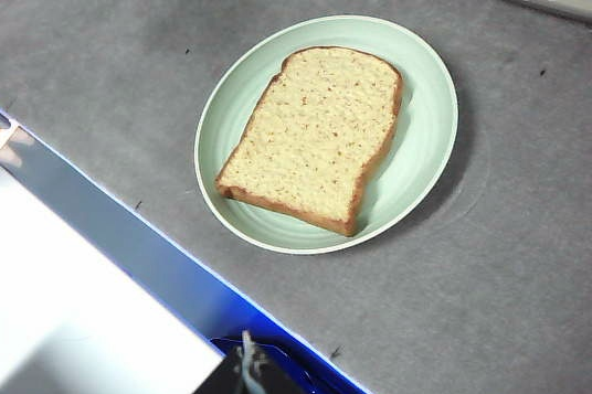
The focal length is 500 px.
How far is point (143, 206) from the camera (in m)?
0.440
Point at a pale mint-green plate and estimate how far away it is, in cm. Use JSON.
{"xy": [426, 129], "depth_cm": 36.8}
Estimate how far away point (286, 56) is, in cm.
41.5
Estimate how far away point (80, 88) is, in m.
0.508
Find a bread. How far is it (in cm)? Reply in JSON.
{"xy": [320, 127], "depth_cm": 37.4}
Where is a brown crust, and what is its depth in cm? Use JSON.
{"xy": [232, 192], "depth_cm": 38.3}
